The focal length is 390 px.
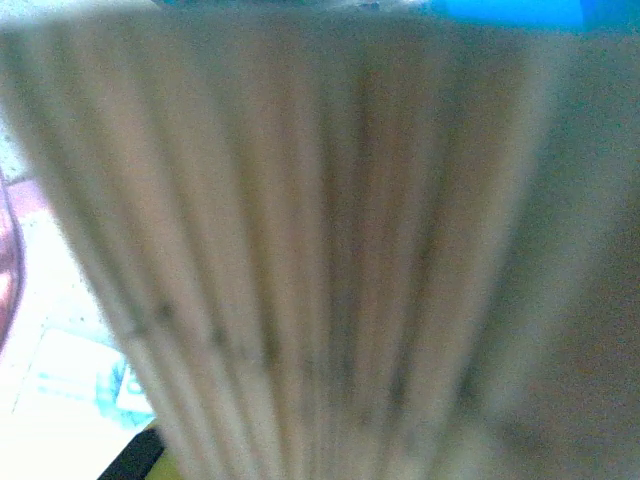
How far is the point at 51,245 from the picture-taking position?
33.8 centimetres

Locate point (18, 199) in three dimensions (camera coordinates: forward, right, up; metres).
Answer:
(0.319, -0.250, 0.033)

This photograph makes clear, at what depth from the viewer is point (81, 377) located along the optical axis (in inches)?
13.46

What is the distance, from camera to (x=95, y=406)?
34.9 centimetres

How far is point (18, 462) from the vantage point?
284 mm

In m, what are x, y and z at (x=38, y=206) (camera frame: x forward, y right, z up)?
(0.334, -0.244, 0.029)

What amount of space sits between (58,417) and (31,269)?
0.406 ft

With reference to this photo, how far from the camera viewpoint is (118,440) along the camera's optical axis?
36.4 centimetres

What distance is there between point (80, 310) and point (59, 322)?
2.3 cm

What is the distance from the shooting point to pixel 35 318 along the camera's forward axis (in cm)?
31.4

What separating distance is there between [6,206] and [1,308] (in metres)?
0.108

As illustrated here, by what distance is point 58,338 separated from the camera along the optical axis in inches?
12.93

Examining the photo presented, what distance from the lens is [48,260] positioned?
334 mm

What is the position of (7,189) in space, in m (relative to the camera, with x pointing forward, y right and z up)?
(0.313, -0.254, 0.041)

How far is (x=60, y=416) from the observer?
0.318 meters
